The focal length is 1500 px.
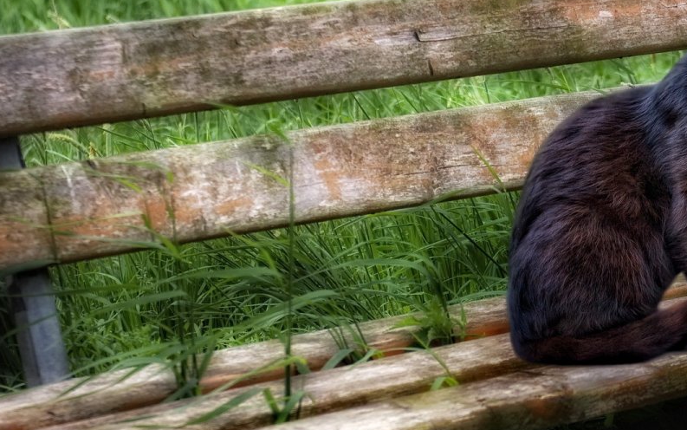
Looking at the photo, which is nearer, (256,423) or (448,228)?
(256,423)

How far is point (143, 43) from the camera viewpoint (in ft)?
9.18

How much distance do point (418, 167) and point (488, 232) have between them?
14.4 inches

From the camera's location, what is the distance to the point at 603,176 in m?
2.57

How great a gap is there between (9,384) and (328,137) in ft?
2.48

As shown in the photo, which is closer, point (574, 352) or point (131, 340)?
point (574, 352)

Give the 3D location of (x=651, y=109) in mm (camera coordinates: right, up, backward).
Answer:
(550, 189, -2658)

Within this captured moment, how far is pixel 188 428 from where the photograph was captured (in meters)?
2.25

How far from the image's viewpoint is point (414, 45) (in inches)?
122

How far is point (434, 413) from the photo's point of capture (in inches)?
87.4

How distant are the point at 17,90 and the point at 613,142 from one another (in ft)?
3.39

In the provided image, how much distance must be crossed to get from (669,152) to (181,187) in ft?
2.93

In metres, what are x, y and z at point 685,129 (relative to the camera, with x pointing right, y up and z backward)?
(0.59, 0.15, -2.57)

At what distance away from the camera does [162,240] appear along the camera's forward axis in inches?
102

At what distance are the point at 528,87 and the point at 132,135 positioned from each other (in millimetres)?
1259

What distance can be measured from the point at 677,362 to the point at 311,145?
0.88 meters

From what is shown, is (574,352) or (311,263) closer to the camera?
(574,352)

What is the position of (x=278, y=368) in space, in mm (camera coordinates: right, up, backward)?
(-107, -258, -2545)

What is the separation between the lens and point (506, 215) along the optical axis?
3.40 metres

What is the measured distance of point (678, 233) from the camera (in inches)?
100

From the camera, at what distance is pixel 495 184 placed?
316 centimetres
